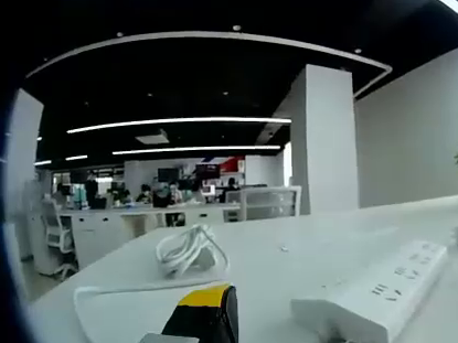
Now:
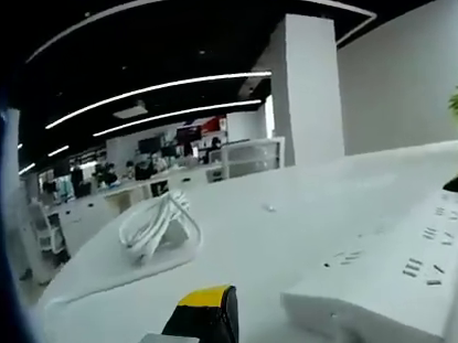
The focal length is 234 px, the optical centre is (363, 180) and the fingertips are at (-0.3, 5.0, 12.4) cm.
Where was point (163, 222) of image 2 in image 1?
[196, 248]
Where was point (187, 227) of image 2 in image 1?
[215, 255]
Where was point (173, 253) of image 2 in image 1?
[202, 273]
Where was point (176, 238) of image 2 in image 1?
[204, 263]
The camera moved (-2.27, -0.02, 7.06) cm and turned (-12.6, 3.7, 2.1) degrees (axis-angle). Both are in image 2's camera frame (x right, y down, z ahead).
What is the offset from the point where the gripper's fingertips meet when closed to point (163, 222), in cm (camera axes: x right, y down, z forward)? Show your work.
Match in image 1: (196, 248)
Lens distortion: too large to triangulate
Estimated depth ≈ 21.0 cm
Right of the camera ≈ -25.0 cm
Down from the camera ≈ 5.2 cm
From the fingertips = (right, down, depth) - fingertips = (-25.0, 5.2, 21.0) - (-0.3, 5.0, 12.4) = (-24.7, 0.2, 8.6) cm
If I closed now, would that point be between the fingertips? no
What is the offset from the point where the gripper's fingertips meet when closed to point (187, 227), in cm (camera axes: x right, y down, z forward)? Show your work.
Match in image 1: (215, 255)
Lens distortion: too large to triangulate
Estimated depth ≈ 23.2 cm
Right of the camera ≈ -22.5 cm
Down from the camera ≈ 6.0 cm
From the fingertips = (right, down, depth) - fingertips = (-22.5, 6.0, 23.2) - (-0.3, 5.0, 12.4) = (-22.2, 1.0, 10.8) cm
If I closed now, would that point be between the fingertips? no
